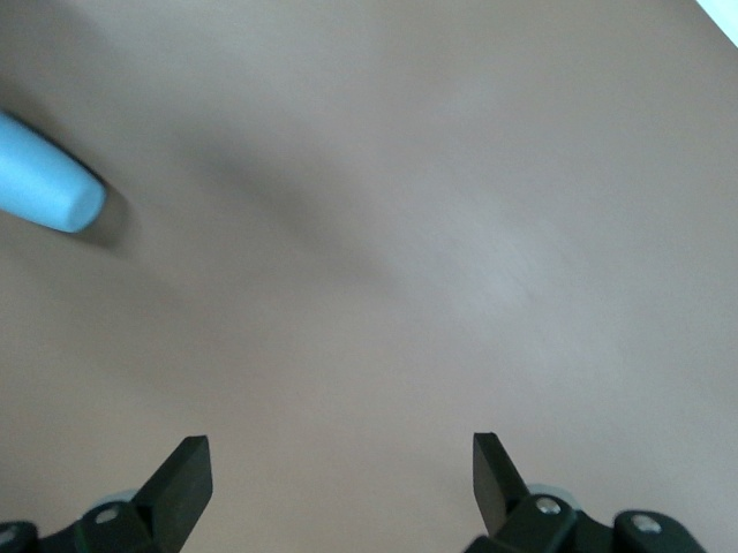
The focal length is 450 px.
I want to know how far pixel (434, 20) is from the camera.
387 mm
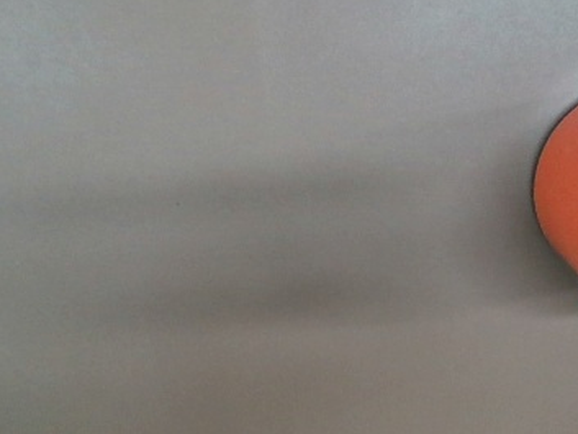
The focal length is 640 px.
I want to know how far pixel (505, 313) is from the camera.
607 mm
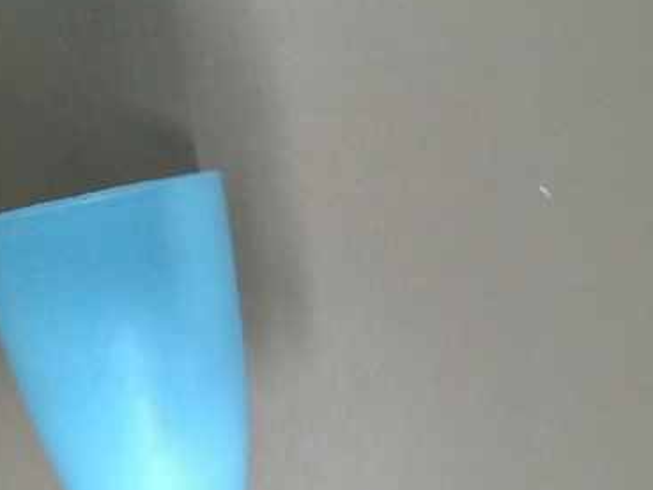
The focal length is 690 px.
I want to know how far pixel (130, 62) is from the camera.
232 mm
